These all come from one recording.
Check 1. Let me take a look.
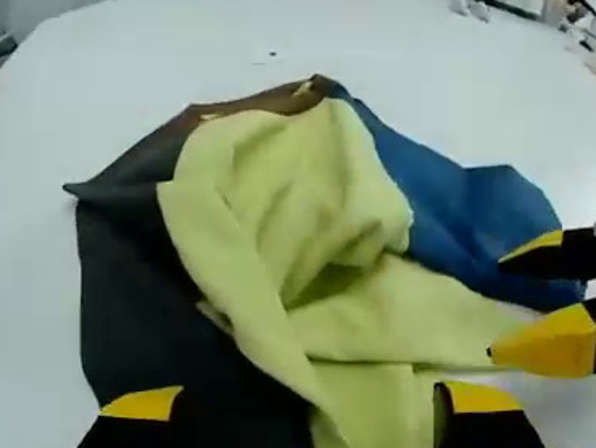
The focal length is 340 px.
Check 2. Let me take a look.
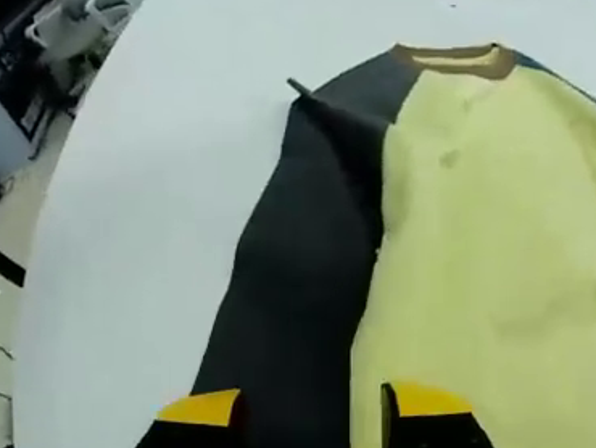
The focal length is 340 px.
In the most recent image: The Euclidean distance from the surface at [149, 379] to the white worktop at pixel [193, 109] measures 21.9 cm.
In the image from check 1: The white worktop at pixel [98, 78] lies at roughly 34.7 cm from the camera.
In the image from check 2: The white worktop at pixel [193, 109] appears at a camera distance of 27.7 cm.
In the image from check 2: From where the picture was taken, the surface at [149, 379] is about 16.1 cm away.
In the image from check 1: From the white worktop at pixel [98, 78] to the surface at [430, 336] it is 44.1 cm.
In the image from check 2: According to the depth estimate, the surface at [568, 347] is 13.7 cm from the camera.
